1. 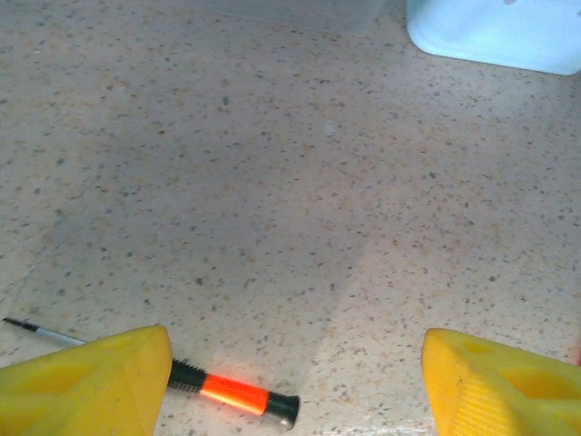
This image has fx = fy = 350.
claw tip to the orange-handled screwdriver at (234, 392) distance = 3.8 inches
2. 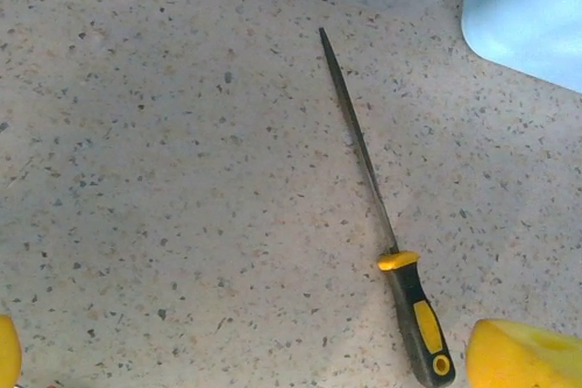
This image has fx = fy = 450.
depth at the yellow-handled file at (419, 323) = 7.7 inches
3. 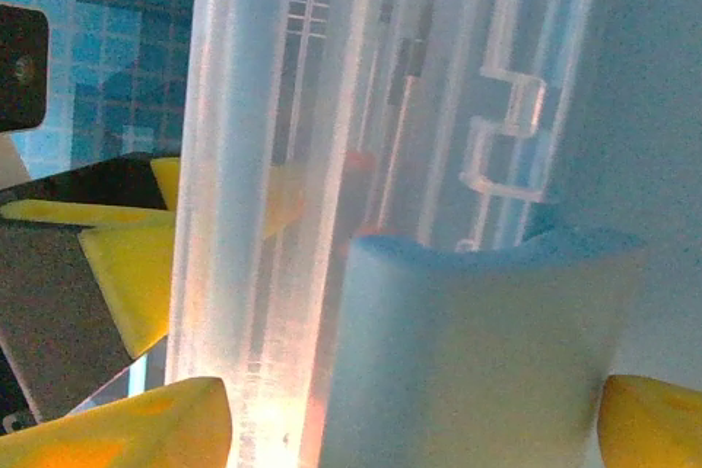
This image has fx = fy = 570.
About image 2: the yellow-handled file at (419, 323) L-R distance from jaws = 3.1 inches to the right
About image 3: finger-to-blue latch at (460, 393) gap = 0.9 inches
